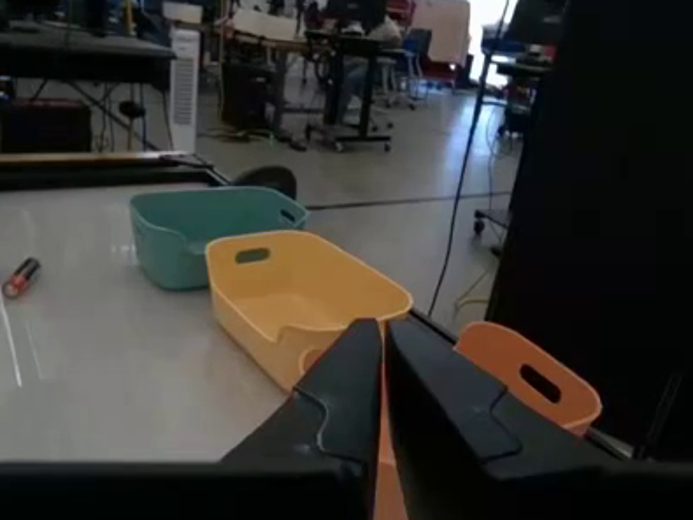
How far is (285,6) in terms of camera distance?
5.052 m

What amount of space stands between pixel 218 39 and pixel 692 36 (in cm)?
426.8

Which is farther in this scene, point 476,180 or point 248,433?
point 476,180

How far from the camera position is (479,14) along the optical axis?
5.404 metres

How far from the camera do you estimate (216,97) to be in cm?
503.2

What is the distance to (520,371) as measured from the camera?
1.191ft

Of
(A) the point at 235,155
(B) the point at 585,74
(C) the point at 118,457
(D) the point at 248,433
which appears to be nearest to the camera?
(C) the point at 118,457

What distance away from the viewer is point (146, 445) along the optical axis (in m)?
0.313

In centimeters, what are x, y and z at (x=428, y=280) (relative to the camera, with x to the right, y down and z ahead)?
(38.2, 9.3, 266.9)

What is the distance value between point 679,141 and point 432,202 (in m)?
2.581

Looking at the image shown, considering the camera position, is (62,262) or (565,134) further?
(565,134)

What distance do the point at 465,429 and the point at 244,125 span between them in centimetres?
510.2

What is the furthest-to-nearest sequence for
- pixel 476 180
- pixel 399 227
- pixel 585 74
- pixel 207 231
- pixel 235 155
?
pixel 476 180
pixel 235 155
pixel 399 227
pixel 585 74
pixel 207 231

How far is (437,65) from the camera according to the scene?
17.983 ft

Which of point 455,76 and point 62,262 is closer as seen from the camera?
point 62,262

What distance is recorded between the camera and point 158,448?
31.4 centimetres

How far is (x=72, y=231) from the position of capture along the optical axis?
57.2cm

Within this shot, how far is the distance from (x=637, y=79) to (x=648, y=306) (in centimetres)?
55.6

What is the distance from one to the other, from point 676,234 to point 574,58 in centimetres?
49.7

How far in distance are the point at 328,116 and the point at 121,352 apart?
4964mm

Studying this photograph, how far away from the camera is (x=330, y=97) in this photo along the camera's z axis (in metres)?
5.066

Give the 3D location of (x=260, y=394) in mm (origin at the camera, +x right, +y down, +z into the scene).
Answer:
(-57, 88, 371)

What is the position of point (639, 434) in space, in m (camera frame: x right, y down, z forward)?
(0.792, 0.472, 1.566)
